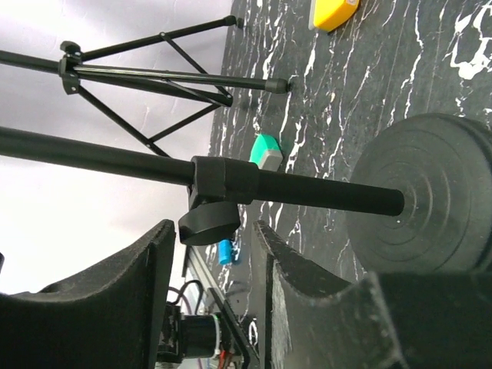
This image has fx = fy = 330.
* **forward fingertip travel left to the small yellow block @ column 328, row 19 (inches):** 9
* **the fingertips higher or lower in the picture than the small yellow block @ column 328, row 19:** lower
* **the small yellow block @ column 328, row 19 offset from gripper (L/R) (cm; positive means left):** -10
